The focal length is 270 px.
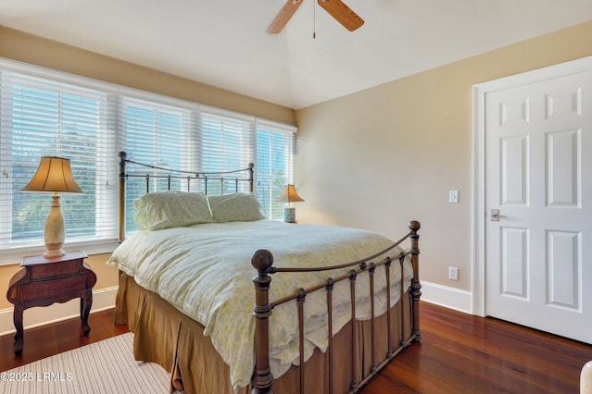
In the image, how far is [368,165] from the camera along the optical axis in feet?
11.2

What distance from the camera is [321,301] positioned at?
4.43 feet

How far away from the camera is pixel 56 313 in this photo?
7.79 feet

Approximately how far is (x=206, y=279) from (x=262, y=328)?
0.38 m

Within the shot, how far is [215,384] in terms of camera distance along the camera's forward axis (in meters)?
1.19

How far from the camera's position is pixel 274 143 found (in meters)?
4.17

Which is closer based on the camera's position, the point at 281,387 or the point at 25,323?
the point at 281,387

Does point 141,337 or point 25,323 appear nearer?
point 141,337

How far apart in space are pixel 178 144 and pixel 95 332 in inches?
77.4

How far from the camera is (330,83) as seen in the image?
11.7 ft

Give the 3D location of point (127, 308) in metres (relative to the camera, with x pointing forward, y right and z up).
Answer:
(2.27, -1.40, -0.92)

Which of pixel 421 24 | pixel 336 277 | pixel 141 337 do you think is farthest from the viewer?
pixel 421 24

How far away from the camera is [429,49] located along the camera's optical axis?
8.85 feet

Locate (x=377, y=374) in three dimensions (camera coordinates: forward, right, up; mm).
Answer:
(1714, 509, -1109)

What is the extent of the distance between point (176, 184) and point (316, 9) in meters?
2.36

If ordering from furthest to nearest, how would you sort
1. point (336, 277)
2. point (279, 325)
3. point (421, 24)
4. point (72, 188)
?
point (421, 24) > point (72, 188) > point (336, 277) > point (279, 325)

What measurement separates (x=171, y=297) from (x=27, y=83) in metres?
2.34

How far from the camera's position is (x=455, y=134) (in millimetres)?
2703

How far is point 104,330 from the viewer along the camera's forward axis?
7.40ft

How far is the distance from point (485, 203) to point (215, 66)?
3154 millimetres

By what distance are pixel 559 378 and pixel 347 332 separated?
4.46 feet

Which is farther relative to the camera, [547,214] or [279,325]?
[547,214]

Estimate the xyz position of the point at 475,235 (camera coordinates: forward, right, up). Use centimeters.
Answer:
(258, 169, -36)
